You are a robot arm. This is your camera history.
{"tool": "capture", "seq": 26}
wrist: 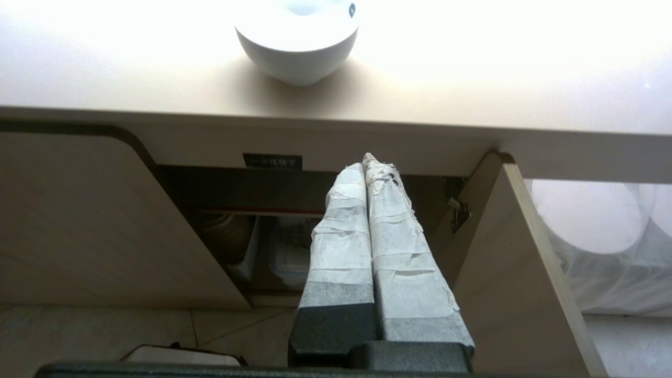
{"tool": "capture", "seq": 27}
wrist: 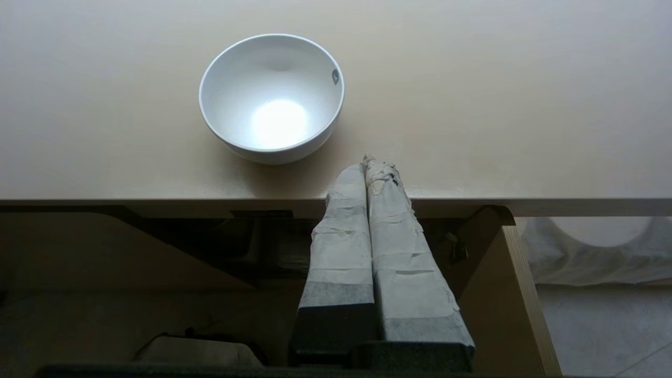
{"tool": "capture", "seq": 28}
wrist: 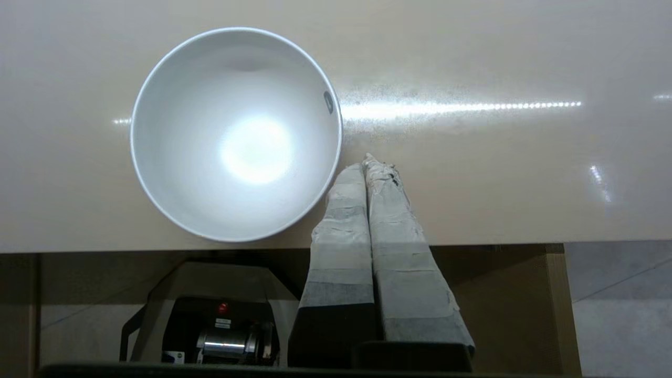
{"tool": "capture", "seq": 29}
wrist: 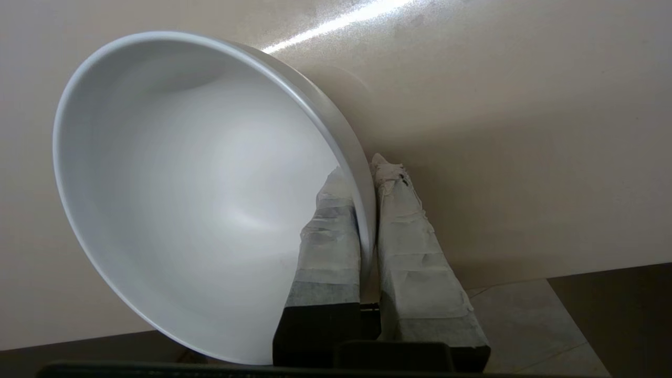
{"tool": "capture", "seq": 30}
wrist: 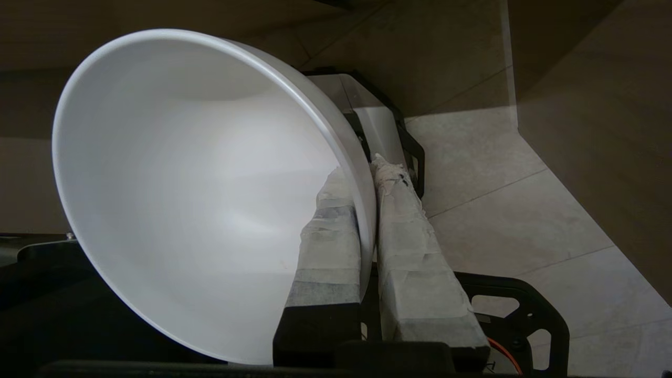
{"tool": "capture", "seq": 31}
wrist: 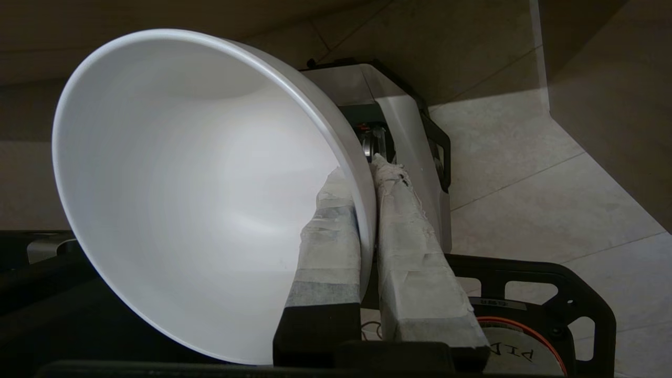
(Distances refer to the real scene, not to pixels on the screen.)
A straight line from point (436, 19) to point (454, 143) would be 335 millimetres long.
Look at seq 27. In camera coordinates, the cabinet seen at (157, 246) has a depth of 500 millimetres.
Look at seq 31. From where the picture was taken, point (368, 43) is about 910 millimetres away.
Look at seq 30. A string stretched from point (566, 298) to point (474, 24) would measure 914 millimetres.
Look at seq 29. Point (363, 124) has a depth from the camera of 151 millimetres.
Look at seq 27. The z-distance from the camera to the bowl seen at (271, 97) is 319 millimetres.
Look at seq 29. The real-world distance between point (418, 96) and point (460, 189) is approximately 46 millimetres.
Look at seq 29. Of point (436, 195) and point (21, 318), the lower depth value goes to point (436, 195).
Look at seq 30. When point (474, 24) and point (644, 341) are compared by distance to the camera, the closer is point (474, 24).
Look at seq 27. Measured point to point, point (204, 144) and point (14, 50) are 235 millimetres apart.
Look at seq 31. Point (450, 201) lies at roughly 1062 millimetres from the camera.
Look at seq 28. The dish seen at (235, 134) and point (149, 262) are 1242 millimetres apart.
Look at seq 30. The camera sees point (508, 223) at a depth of 1043 millimetres.
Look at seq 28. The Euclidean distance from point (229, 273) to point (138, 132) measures 865 millimetres.
